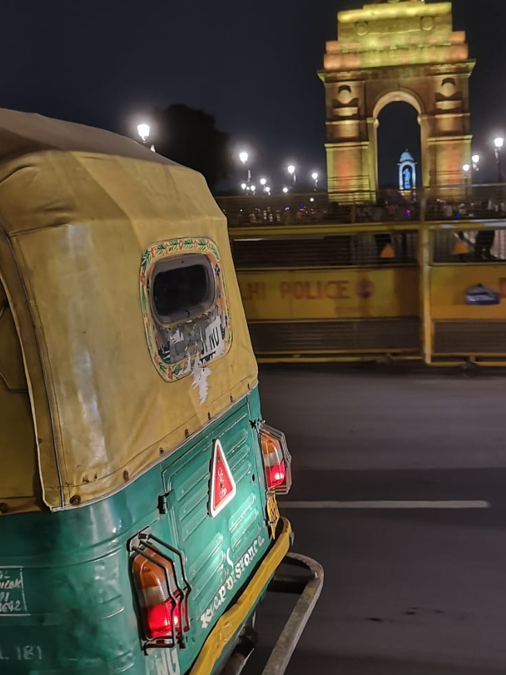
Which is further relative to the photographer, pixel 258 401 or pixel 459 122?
pixel 459 122

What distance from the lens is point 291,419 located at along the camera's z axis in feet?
32.5

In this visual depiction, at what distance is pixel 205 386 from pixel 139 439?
0.77m

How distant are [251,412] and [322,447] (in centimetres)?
455

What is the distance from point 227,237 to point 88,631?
2364mm

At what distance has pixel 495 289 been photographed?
12.0 meters

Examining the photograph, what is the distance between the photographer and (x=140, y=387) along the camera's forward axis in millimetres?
2929

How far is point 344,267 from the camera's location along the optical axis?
12.6 metres

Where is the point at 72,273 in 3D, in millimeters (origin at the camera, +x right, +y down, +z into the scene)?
(-597, -212, 2641)

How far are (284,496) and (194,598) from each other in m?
4.02

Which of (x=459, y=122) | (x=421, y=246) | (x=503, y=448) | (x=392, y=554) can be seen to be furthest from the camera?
(x=459, y=122)

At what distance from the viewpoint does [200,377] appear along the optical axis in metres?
3.53

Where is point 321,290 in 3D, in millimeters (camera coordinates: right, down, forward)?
(1127, -773, 12783)

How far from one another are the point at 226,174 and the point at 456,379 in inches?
2440

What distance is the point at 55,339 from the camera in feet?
8.38

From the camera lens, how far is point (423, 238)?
39.6ft

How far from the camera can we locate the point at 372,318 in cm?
1268

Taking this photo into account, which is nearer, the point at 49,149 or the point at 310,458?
the point at 49,149

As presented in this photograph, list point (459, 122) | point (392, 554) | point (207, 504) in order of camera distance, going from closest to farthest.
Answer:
point (207, 504), point (392, 554), point (459, 122)

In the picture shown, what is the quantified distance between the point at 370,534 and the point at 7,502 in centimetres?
409

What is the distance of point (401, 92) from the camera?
196 feet

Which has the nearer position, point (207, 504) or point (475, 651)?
point (207, 504)

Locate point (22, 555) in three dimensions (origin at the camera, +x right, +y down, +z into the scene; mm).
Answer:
(-739, 702, 2574)
